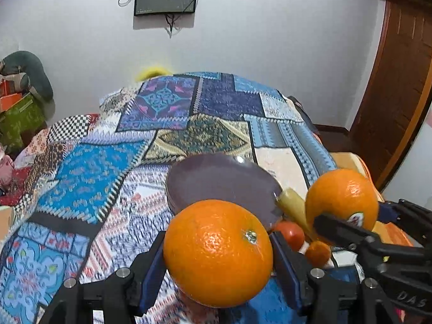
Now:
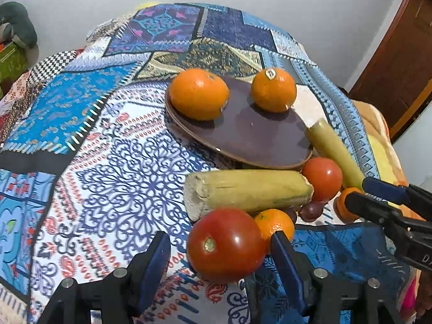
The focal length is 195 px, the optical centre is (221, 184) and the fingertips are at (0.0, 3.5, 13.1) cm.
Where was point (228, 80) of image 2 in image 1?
[218, 158]
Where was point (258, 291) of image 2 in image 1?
[227, 319]
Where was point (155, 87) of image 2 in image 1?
[159, 170]
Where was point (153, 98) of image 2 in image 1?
[158, 181]
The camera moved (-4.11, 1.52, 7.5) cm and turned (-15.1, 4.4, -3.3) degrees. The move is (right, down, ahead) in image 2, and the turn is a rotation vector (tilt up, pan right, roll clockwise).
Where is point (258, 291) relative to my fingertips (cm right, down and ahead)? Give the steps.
In image 1: (227, 319)
Lens distortion: too large to triangulate
Depth ≈ 12.1 cm
Right of the camera ≈ 2.6 cm
Down from the camera ≈ 7.5 cm
Offset = (right, down, depth) - fingertips = (2.6, 7.5, 12.1) - (0.0, 3.5, 13.1) = (2.6, 4.0, -1.0) cm
Would the fingertips close on that exact spot? no
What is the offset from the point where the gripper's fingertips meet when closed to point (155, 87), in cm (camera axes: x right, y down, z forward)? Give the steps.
In image 1: (159, 170)
Lens distortion: too large to triangulate
Depth ≈ 22.8 cm
Right of the camera ≈ -8.9 cm
Down from the camera ≈ -13.0 cm
Offset = (right, down, depth) - fingertips = (-8.9, -13.0, 22.8) - (0.0, 3.5, 13.1) = (-8.9, -16.5, 9.7) cm
Would the fingertips close on that exact spot? no
